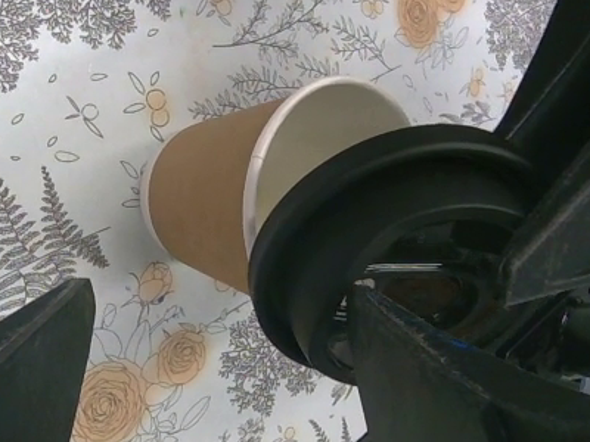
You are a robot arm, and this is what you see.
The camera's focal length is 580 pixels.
Depth reading at the tan kraft paper cup at column 207, row 201? (Unit: centimetres) Tell me briefly.
The depth is 18.9 cm.
If I'm looking through this camera, how far away is the round black lid at column 384, row 234? (Unit: centimetres) Tell me briefly.
Estimated at 13.8 cm.
I'm trying to figure out if the spot at column 499, row 176 or the spot at column 74, row 307 is closer to the camera. Which? Tell me briefly.
Looks like the spot at column 74, row 307.
Which one is more in the foreground, the spot at column 388, row 43 or the spot at column 396, row 164? Tell me briefly.
The spot at column 396, row 164 is nearer.
What is the distance between the camera and the spot at column 301, row 59? (Unit: centimetres) Tell me briefly.
30.5 cm, roughly.
